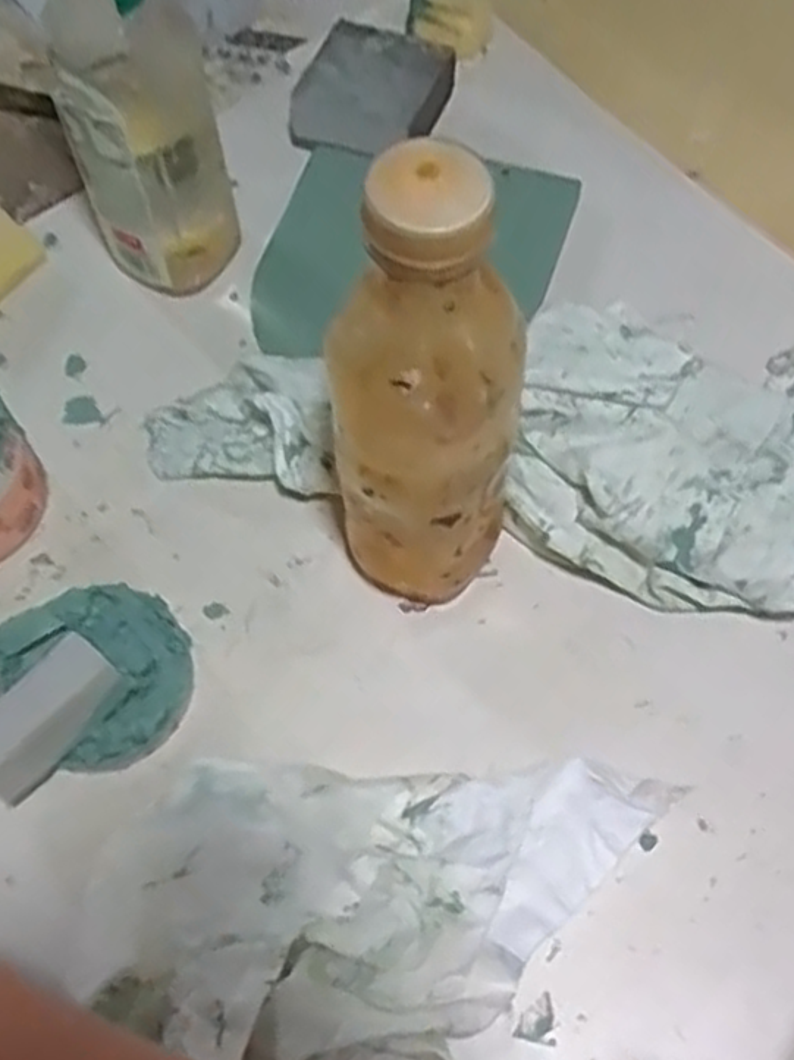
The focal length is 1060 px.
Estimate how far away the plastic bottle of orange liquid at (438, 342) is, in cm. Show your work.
Edges: (423, 137), (423, 603)
Physical size ≈ 17.6 cm
Size in pixels = 603 − 137 = 466 px
Depth = focal length × physical size / size in pixels = 1060 × 17.6 / 466 = 40.0 cm
